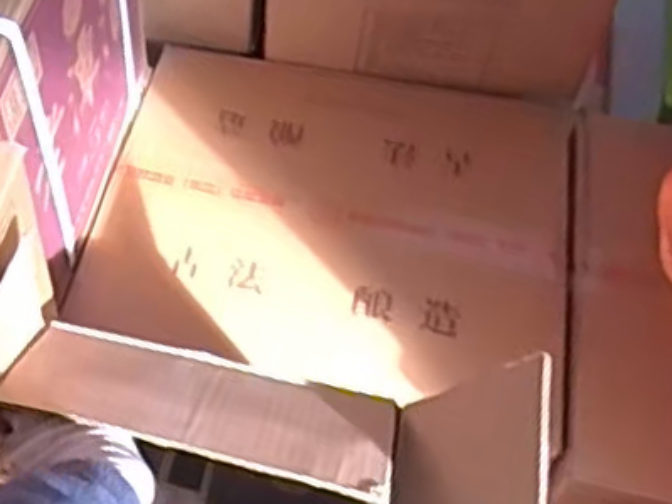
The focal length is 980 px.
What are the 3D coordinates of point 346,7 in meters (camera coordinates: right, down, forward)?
(0.009, -0.242, 0.980)

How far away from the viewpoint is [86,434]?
526 millimetres

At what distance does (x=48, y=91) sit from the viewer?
704mm

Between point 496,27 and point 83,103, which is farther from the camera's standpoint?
point 496,27

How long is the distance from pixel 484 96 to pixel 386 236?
0.228 m

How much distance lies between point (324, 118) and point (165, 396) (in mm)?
496

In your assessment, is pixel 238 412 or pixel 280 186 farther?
pixel 280 186

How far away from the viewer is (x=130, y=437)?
1.788 ft

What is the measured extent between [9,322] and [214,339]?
0.302 metres

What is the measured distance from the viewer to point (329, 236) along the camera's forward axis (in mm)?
912

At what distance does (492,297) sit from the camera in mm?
893

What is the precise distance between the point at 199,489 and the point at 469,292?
0.371m

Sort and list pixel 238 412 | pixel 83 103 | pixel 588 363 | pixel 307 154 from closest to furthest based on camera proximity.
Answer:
1. pixel 238 412
2. pixel 83 103
3. pixel 588 363
4. pixel 307 154

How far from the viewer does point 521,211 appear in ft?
3.152

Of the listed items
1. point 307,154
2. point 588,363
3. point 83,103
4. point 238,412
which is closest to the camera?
point 238,412

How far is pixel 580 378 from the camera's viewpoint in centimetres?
87.2

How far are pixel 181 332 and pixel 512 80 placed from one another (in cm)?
43.5

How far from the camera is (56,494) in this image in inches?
16.98

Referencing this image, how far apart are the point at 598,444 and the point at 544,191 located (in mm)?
239

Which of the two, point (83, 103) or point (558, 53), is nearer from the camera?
point (83, 103)

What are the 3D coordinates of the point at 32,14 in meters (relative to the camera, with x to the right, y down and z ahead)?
(-0.207, -0.164, 0.644)

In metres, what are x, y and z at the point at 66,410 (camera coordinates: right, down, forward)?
(-0.149, 0.089, 0.537)

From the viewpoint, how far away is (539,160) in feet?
3.281
